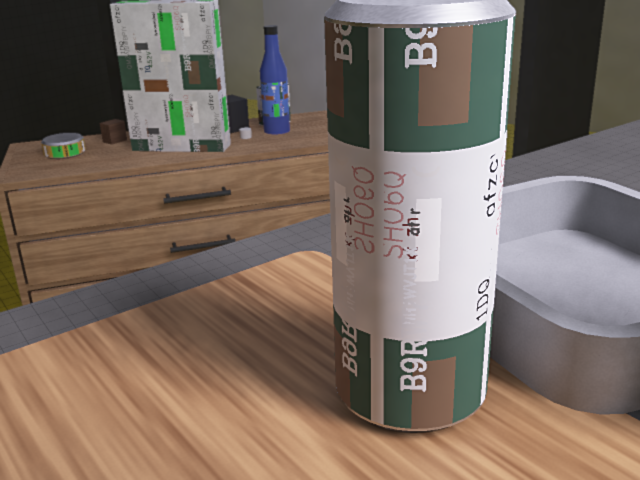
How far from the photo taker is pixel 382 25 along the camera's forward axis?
17.7 cm

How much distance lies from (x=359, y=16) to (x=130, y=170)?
1.276 meters

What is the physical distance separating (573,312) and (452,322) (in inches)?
4.08

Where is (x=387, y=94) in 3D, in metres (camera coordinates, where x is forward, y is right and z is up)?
(0.184, 0.018, 0.038)

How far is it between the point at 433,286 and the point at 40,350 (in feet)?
0.557

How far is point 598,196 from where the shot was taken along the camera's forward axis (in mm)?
353

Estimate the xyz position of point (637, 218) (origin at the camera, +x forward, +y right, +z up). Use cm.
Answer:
(33.5, 15.1, 1.0)

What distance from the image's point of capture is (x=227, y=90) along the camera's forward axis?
14.553ft

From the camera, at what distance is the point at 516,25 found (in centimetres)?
344.9

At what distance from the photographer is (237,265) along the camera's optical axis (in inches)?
13.83

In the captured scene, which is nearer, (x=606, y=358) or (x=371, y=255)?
(x=371, y=255)

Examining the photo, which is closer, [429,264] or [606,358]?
[429,264]

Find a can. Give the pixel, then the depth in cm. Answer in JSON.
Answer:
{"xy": [415, 202], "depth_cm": 19.4}

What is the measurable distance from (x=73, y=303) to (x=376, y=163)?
18.8 cm

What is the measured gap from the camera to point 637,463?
0.215 m

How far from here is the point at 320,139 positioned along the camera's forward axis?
1533 mm

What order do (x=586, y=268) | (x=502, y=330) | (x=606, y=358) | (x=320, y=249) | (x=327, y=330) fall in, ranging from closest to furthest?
1. (x=606, y=358)
2. (x=502, y=330)
3. (x=327, y=330)
4. (x=586, y=268)
5. (x=320, y=249)

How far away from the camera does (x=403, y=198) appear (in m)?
0.194
